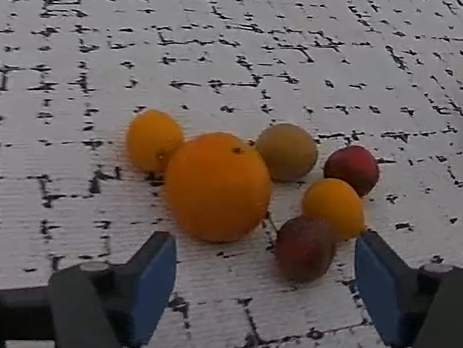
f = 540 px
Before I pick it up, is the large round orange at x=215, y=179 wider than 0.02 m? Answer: Yes.
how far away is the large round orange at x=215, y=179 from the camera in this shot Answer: Approximately 19 cm.
